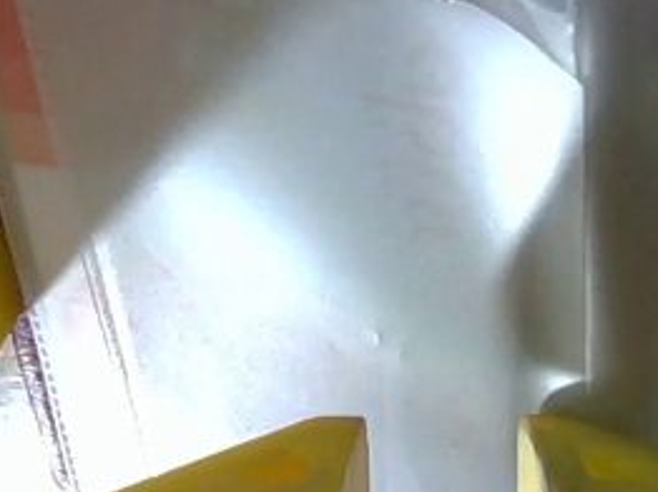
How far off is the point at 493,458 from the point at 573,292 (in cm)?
2.5

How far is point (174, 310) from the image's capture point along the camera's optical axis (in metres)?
0.111

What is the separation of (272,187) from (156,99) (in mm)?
14

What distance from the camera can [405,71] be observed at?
78 millimetres

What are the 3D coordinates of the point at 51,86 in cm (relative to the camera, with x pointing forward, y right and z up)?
(9.9, -2.7, 1.6)

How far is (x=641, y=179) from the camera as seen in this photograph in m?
0.072

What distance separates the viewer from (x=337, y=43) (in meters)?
0.080

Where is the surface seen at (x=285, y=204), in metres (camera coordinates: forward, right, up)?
(0.094, -0.004, 0.004)

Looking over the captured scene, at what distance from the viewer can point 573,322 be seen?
0.085 meters

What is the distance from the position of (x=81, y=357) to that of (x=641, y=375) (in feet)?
0.238

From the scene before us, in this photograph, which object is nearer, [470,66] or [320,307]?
[470,66]

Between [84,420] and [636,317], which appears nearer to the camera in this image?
[636,317]

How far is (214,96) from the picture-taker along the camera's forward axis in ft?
0.294

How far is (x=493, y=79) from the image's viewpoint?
0.244 feet

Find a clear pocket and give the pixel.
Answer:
(367, 192)

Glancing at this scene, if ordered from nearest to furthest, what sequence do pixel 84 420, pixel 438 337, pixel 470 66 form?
1. pixel 470 66
2. pixel 438 337
3. pixel 84 420

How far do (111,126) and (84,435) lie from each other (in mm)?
58

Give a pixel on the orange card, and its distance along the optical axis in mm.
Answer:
[1,38], 99 mm

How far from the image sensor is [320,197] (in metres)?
0.091
